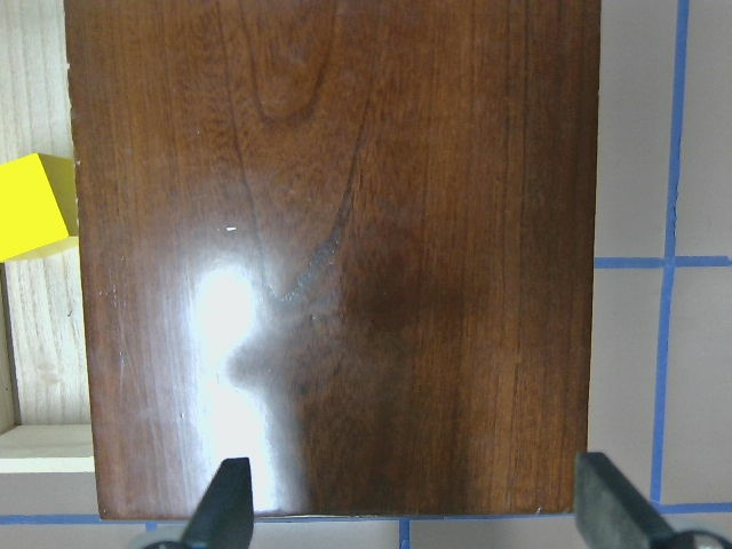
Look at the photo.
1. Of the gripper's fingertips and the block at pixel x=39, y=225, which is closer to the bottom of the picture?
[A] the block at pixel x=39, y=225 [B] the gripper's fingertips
B
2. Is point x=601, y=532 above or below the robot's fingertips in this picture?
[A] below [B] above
A
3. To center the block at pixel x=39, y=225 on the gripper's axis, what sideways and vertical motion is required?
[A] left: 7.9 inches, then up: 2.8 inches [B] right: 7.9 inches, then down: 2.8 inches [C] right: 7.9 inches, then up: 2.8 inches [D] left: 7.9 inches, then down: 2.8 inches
A
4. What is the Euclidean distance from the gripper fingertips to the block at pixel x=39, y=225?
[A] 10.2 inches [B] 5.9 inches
A
